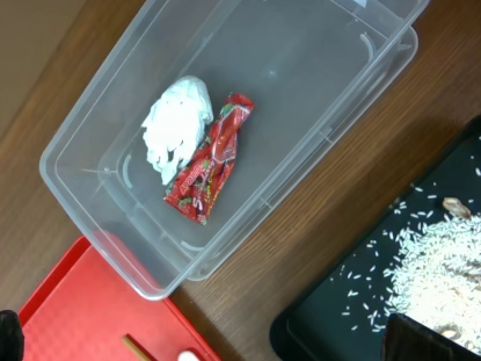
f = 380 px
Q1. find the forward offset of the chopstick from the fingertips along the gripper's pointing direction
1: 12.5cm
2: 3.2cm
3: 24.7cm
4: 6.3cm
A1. 3: 24.7cm

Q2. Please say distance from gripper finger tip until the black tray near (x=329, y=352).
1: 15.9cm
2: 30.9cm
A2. 2: 30.9cm

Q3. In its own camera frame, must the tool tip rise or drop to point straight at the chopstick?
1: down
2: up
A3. 1: down

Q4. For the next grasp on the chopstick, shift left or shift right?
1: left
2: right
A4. 1: left

